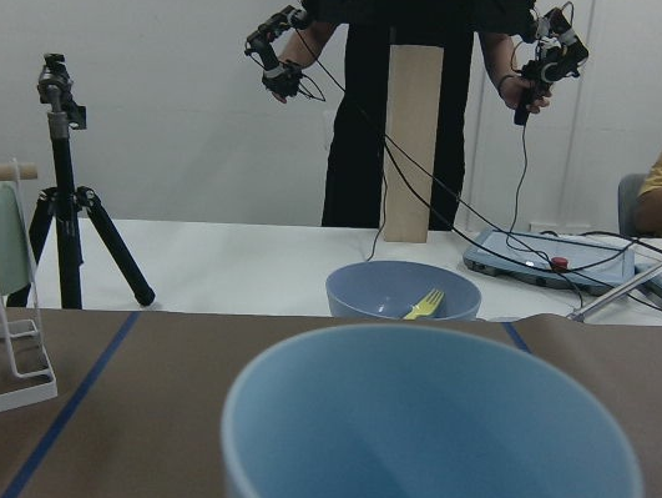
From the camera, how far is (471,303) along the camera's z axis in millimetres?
726

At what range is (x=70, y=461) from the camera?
0.40m

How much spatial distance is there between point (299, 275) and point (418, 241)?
1.027 ft

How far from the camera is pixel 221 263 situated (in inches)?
41.67

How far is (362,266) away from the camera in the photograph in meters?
0.80

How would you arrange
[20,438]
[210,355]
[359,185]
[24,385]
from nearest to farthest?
1. [20,438]
2. [24,385]
3. [210,355]
4. [359,185]

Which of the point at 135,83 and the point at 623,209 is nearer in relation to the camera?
the point at 623,209

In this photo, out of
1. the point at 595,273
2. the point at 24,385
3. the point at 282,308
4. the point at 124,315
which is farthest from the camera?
the point at 595,273

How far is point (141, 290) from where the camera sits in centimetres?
86.1

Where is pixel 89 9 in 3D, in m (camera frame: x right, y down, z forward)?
(-0.910, -0.902, 2.201)

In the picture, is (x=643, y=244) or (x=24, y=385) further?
(x=643, y=244)

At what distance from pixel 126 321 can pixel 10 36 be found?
6.877 feet

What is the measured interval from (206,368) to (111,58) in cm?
207.9

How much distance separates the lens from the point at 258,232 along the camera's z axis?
1235 millimetres

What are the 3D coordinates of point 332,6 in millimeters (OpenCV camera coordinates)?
(2, -450, 1076)

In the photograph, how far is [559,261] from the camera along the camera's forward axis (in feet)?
3.27

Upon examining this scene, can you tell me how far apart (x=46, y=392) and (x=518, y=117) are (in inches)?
47.92

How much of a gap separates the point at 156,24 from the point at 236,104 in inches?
16.31

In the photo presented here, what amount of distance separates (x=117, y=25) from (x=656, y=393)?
2.27 m

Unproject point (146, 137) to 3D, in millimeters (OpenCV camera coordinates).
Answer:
(-751, -452, 2382)

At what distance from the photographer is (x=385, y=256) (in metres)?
1.13

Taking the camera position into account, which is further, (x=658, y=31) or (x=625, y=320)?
(x=658, y=31)

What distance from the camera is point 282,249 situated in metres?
1.15
